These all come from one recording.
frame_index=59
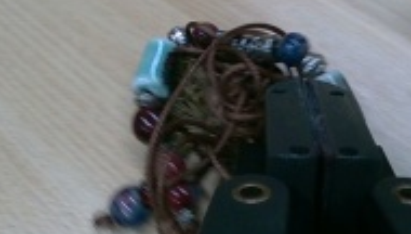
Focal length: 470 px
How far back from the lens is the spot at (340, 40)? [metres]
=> 0.125
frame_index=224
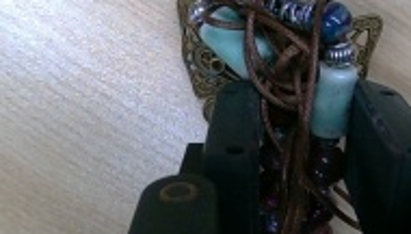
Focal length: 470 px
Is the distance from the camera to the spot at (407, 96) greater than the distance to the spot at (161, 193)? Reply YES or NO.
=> YES
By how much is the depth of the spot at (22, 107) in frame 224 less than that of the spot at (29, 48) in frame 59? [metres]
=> 0.022
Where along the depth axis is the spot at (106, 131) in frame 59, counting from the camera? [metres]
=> 0.129
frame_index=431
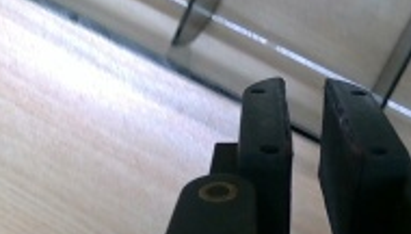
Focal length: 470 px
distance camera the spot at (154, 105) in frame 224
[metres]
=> 0.123
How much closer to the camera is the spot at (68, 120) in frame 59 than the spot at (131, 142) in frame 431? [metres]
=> 0.038
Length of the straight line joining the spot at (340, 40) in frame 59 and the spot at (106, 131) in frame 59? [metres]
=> 0.067
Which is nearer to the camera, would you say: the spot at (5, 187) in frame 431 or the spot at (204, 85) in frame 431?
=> spot at (204, 85) in frame 431
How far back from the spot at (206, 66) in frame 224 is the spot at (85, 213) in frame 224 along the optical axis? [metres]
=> 0.029
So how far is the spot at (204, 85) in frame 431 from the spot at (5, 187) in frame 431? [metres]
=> 0.088
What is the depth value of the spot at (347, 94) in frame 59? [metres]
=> 0.089
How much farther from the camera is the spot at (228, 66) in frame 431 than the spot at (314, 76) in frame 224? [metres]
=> 0.069
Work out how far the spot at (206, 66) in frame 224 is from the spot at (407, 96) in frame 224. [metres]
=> 0.051
